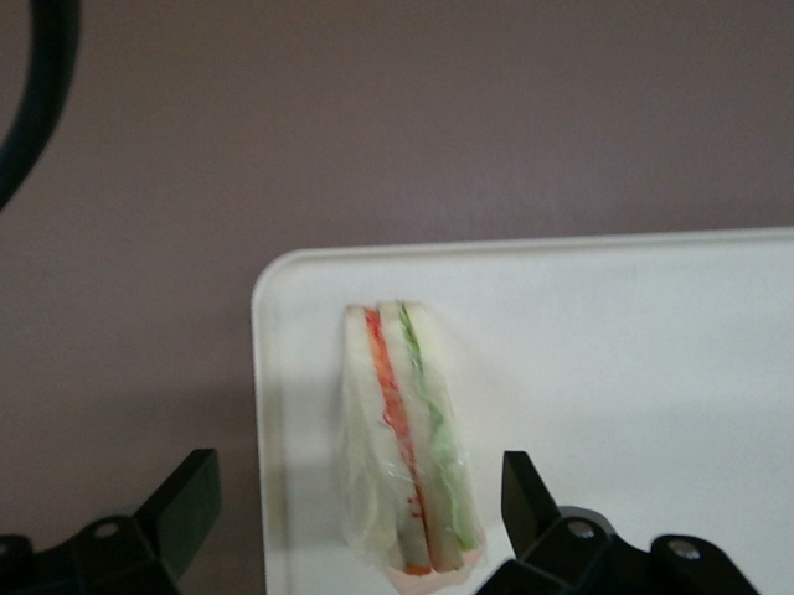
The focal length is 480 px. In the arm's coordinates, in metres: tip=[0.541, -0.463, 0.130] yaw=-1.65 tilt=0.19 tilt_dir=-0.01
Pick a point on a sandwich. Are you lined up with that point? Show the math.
Sandwich: at (403, 434)
Going straight down, the gripper lands at: (380, 400)
Offset right in the image ≈ 0.012 m
Offset up in the image ≈ -0.018 m
Image right, in the arm's axes = (cos(yaw), sin(yaw)) = (cos(-1.65), sin(-1.65)) = (-0.079, -0.997)
Image up, in the arm's axes = (-sin(yaw), cos(yaw)) = (0.997, -0.079)
Move = offset right × image right + offset up × image up = 0.012 × (-0.079, -0.997) + (-0.018) × (0.997, -0.079) = (-0.019, -0.011) m
Target = tip + move = (0.541, -0.463) + (-0.019, -0.011) = (0.522, -0.474) m
Distance to move = √((-0.019)² + (-0.011)²) = 0.022 m
Lined up (within 0.02 m)? 0.022 ≥ 0.02, so no
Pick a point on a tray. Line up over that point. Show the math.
Tray: at (620, 373)
Going straight down, the gripper lands at: (380, 400)
Offset right in the image ≈ 0.143 m
Offset up in the image ≈ 0.011 m
Image right, in the arm's axes = (cos(yaw), sin(yaw)) = (cos(-1.65), sin(-1.65)) = (-0.079, -0.997)
Image up, in the arm's axes = (-sin(yaw), cos(yaw)) = (0.997, -0.079)
Move = offset right × image right + offset up × image up = 0.143 × (-0.079, -0.997) + 0.011 × (0.997, -0.079) = (0.000, -0.143) m
Target = tip + move = (0.541, -0.463) + (0.000, -0.143) = (0.541, -0.606) m
Distance to move = √(0.000² + (-0.143)²) = 0.143 m
Lined up before the move (within 0.02 m)? 0.143 ≥ 0.02, so no
